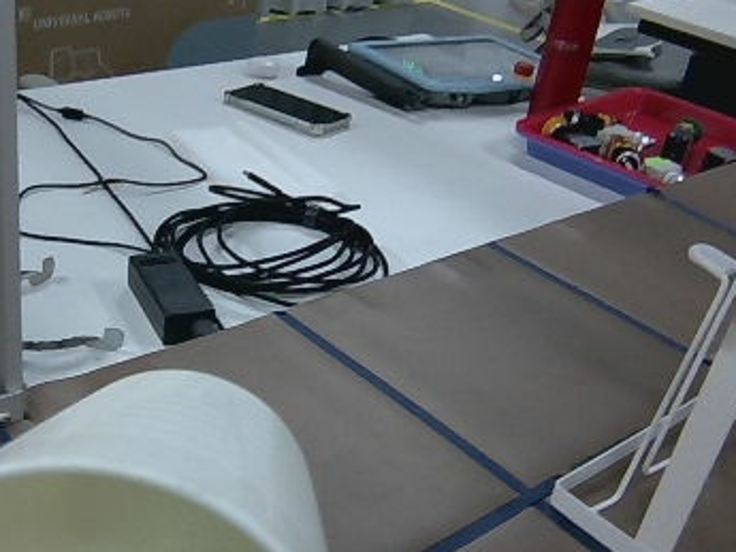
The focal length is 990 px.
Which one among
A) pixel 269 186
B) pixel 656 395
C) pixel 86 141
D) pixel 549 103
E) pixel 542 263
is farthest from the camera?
pixel 549 103

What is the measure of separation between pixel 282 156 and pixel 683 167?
51.8cm

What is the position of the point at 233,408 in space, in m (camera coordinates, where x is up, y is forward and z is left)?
(-0.027, 0.201, 0.028)

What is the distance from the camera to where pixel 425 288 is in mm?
802

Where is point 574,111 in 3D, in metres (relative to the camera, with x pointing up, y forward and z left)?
(0.216, 1.346, -0.271)

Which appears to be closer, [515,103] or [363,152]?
[363,152]

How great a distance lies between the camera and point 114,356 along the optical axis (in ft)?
2.551

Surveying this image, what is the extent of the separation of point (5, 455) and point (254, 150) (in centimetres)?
104.6

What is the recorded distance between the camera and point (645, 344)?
776mm

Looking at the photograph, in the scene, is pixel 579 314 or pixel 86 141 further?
pixel 86 141

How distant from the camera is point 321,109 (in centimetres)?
132.2

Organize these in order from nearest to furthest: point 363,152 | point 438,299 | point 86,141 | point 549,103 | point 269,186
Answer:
point 438,299
point 269,186
point 86,141
point 363,152
point 549,103

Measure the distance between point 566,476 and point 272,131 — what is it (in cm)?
76.1

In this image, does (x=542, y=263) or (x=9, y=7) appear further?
(x=542, y=263)

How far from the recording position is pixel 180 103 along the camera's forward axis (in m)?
1.295

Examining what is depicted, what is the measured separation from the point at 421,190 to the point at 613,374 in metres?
0.477

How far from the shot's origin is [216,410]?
7.75 inches

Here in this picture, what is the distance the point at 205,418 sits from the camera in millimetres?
189

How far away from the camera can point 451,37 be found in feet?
5.336

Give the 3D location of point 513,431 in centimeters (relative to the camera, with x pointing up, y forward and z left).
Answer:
(-10.1, 65.1, -9.3)

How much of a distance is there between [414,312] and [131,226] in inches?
13.98

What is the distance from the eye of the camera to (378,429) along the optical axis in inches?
24.79

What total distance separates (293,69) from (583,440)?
961 mm
